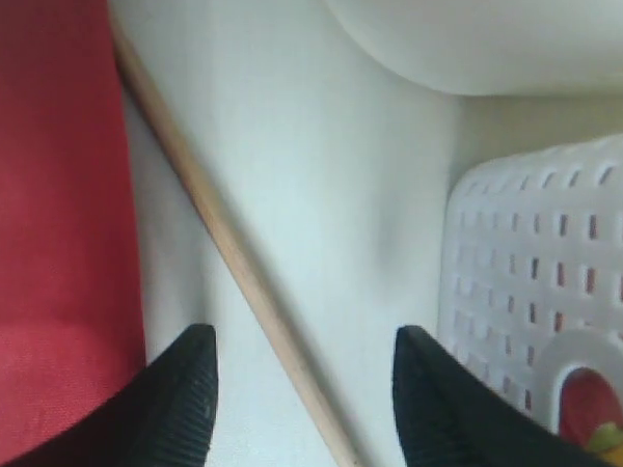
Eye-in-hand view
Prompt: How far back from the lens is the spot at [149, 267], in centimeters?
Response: 12.6

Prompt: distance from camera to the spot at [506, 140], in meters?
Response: 0.147

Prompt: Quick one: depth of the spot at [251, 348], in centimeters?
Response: 13.6

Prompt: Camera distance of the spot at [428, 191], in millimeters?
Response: 144

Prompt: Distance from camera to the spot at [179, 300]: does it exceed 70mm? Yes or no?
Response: Yes

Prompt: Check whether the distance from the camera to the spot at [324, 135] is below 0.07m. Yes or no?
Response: No

